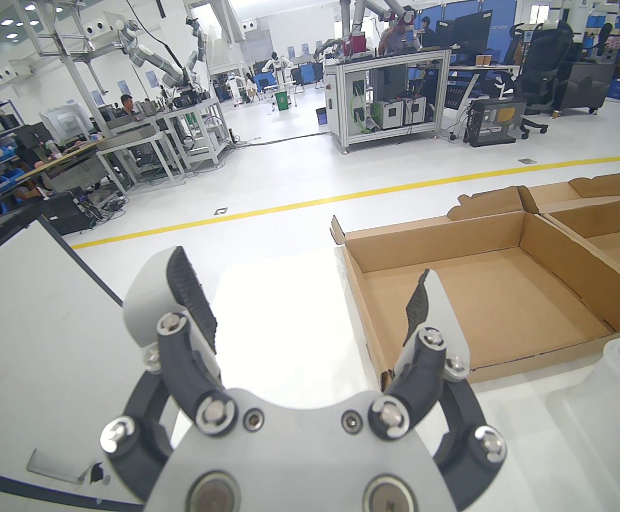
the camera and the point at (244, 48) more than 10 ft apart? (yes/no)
Yes
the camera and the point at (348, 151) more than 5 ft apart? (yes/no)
Yes
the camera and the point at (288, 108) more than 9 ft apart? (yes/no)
Yes
